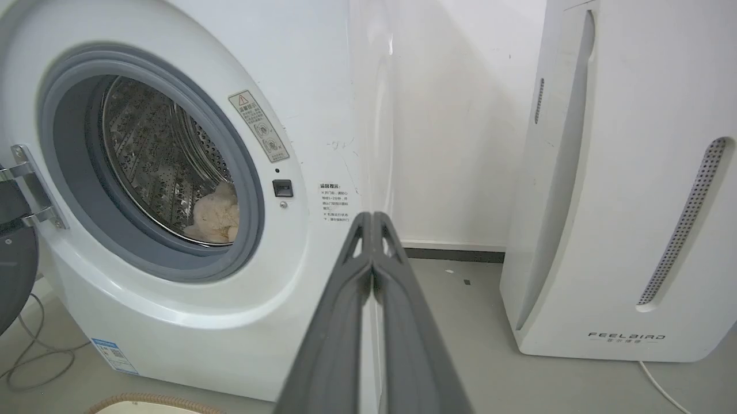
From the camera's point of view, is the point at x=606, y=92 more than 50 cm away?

No.

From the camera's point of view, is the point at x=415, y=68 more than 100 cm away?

No.

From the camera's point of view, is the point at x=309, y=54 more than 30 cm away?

No.

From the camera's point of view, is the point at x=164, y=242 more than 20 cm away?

Yes.

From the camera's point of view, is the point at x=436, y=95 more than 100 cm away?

No.

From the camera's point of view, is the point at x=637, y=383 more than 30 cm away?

Yes.

